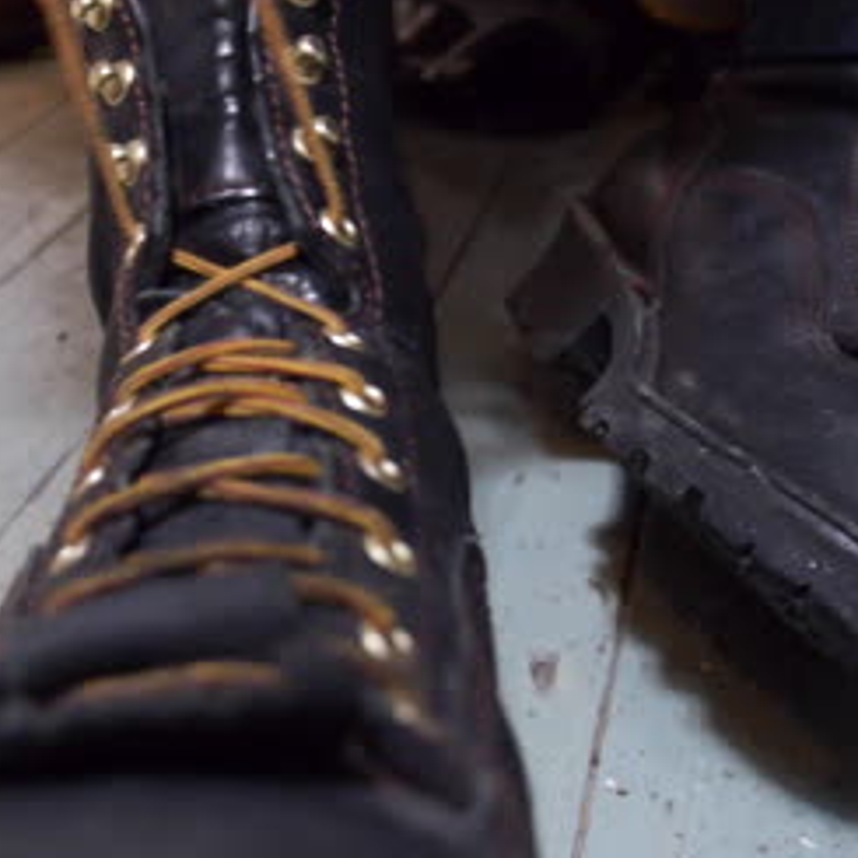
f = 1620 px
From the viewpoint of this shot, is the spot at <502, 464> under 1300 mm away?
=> Yes
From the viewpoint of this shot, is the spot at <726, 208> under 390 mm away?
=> No
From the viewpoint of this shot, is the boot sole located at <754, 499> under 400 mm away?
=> No
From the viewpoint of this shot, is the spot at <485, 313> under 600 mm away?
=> No
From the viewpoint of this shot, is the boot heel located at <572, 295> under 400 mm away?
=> No
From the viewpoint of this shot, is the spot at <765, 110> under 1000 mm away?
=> Yes
